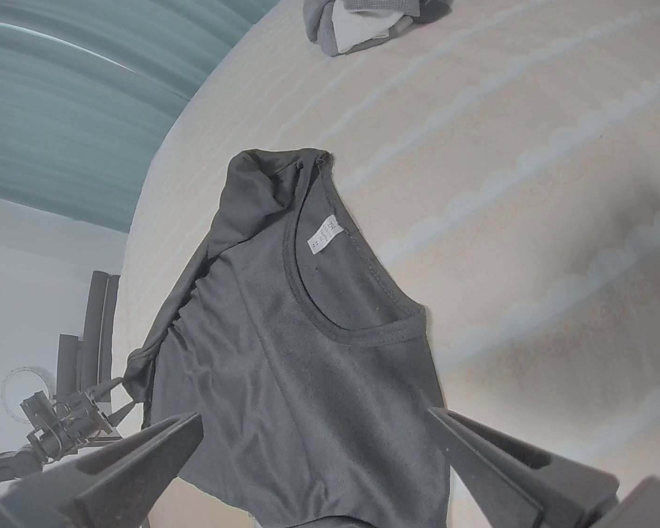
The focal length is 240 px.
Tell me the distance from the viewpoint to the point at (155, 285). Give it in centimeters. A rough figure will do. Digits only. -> 47
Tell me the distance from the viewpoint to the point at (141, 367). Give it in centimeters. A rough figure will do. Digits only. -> 35
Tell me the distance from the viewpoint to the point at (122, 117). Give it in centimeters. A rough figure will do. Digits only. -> 114
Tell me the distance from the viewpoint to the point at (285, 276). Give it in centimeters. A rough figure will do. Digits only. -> 22
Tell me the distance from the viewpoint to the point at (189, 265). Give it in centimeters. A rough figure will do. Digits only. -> 34
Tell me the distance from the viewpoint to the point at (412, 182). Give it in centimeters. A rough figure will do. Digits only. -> 17
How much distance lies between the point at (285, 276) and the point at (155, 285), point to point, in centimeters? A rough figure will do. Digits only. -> 44
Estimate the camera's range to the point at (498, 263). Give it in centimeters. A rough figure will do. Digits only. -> 13
